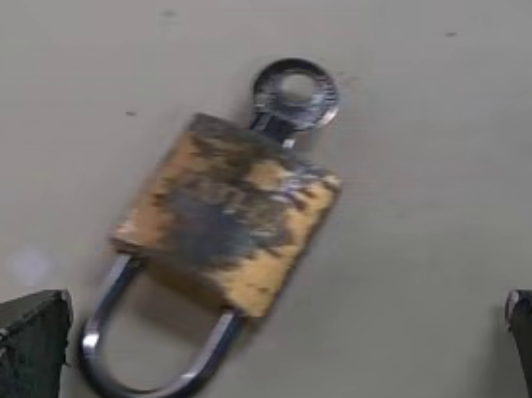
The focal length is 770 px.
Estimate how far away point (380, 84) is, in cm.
11.6
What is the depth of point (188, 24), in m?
0.122
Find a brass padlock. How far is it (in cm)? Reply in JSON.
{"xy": [229, 211], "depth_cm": 10.4}
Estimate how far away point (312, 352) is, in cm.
10.6
